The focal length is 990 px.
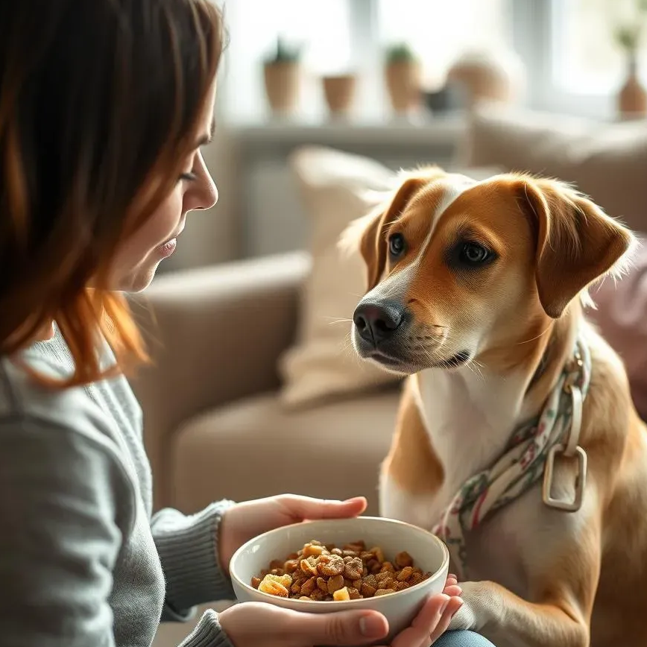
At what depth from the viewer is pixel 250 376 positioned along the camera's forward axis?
215cm

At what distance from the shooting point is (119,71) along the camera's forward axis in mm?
723

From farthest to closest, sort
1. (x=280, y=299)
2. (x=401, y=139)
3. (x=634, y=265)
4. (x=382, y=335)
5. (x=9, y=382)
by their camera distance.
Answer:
(x=401, y=139)
(x=280, y=299)
(x=634, y=265)
(x=382, y=335)
(x=9, y=382)

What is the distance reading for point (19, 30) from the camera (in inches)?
27.6

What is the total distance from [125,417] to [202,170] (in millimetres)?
308

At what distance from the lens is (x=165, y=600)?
115 centimetres

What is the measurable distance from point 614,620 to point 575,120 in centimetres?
177

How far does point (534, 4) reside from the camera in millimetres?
2970

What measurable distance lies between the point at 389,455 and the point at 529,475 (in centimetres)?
26

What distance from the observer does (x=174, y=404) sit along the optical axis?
6.51 feet

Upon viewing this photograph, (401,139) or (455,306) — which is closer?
(455,306)

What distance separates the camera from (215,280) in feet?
7.02

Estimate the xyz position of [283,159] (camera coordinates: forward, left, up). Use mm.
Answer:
(3183, 128, 530)

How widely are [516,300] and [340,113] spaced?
200 centimetres

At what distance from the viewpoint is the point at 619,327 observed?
5.82ft

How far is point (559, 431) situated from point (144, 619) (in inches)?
20.7

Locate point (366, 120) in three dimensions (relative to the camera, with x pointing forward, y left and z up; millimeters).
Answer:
(2986, -130, 614)

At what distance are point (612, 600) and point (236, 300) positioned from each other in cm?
112

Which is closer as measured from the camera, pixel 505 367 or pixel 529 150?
pixel 505 367

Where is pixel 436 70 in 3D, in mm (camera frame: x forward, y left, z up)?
(3155, -361, 809)

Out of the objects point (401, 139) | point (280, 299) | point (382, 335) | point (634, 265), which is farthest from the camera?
point (401, 139)

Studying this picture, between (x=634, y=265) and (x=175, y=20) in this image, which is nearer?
(x=175, y=20)

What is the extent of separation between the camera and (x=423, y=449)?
1.25 m
